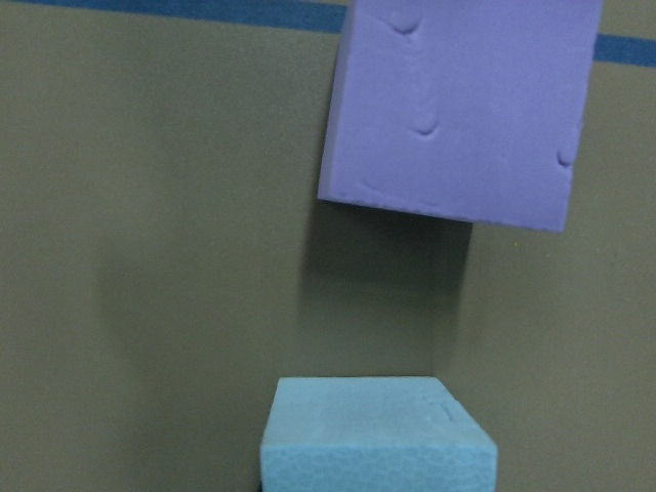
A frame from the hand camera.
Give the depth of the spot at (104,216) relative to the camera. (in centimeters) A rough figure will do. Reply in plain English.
Around 17cm.
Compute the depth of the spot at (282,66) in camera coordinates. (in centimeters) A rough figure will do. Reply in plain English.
Close to 17cm.
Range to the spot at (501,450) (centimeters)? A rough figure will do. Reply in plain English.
Depth: 19cm.
